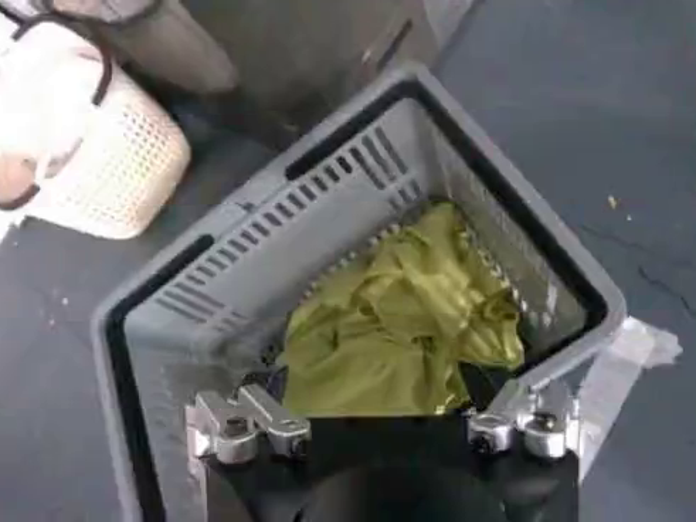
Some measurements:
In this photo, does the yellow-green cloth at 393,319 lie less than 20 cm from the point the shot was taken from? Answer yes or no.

no

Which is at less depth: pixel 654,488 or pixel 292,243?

The nearer one is pixel 654,488.

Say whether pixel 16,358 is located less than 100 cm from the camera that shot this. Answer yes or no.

yes

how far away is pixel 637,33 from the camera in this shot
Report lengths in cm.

Depth: 48.8 cm.

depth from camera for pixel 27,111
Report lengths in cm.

Pixel 27,111 sits about 73.0 cm away.

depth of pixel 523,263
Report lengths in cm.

It's roughly 35.4 cm from the lens.

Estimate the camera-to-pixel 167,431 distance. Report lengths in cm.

Maybe 43.2 cm.

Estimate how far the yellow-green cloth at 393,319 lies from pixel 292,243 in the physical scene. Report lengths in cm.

12.6 cm

